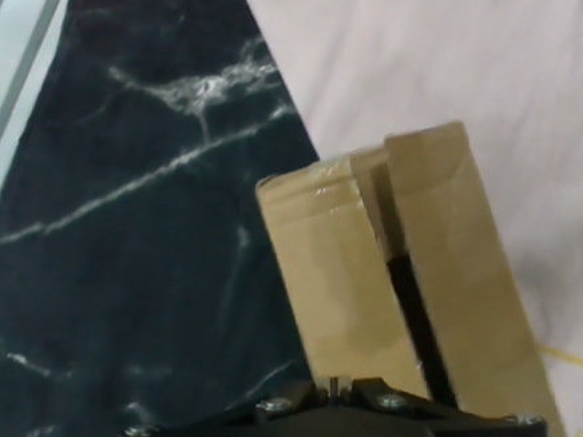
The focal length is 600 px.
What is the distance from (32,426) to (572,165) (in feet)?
1.446

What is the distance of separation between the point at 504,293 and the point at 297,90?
229 mm

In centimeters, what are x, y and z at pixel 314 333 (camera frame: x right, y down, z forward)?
(1.2, 5.7, 29.9)

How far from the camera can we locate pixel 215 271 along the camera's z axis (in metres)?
0.452

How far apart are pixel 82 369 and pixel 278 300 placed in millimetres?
154

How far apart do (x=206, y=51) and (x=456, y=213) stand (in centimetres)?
25.3

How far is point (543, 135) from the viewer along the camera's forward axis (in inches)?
16.75

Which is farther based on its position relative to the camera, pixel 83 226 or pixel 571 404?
pixel 83 226

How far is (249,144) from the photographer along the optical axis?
0.450 meters

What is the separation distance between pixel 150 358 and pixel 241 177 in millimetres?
150

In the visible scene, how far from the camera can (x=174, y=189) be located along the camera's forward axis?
1.497 ft

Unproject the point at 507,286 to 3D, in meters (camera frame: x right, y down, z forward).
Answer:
(0.106, 0.033, 0.288)

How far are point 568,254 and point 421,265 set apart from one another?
209mm

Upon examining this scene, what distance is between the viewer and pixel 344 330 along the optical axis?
29.6cm

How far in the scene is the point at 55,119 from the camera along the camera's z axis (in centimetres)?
46.8

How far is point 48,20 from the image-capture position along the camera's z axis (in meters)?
0.469

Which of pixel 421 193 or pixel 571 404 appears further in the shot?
pixel 571 404

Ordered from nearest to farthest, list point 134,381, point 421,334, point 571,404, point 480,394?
point 480,394 → point 421,334 → point 571,404 → point 134,381

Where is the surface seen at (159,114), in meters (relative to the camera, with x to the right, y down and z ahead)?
(-0.097, -0.077, 0.458)

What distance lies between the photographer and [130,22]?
46.0 centimetres

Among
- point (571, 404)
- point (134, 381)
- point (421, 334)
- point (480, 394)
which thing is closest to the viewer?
point (480, 394)

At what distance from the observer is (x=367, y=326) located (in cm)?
29.4
